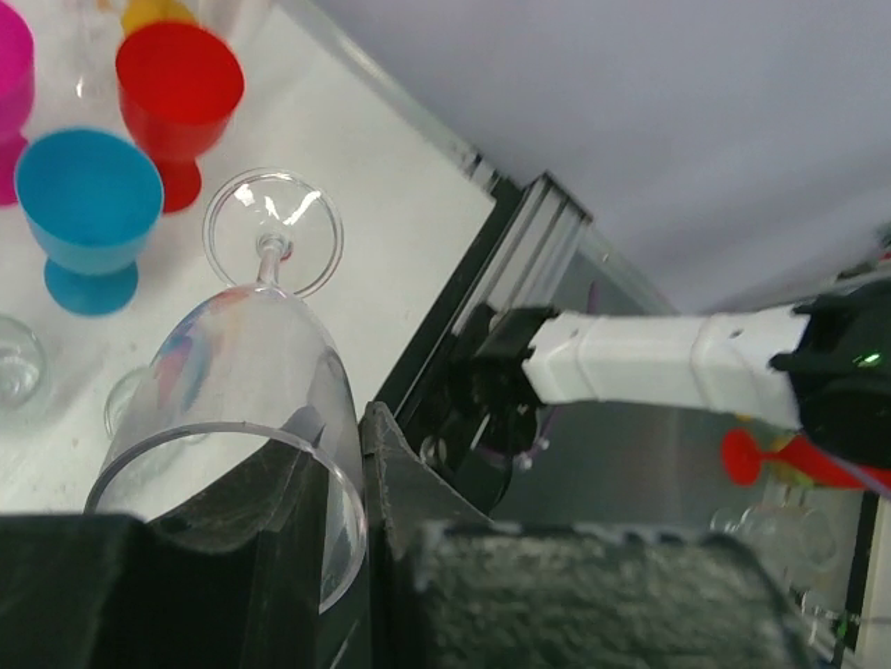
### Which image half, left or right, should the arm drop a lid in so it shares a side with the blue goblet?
Left.

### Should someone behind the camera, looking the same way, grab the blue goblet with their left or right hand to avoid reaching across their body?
Left.

